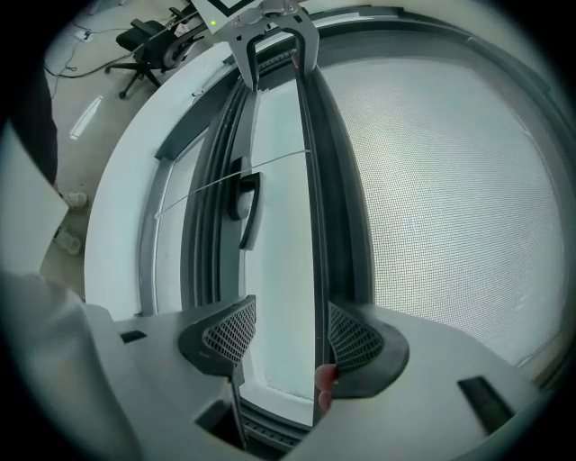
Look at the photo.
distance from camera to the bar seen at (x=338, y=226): 111 mm
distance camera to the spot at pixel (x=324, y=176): 118 mm
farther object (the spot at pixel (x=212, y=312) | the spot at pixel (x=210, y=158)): the spot at pixel (x=210, y=158)
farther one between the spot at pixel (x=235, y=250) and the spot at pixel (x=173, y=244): the spot at pixel (x=173, y=244)
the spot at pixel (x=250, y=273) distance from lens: 222 mm
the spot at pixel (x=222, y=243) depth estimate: 193 mm
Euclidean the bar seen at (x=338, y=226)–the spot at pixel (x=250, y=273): 173 mm
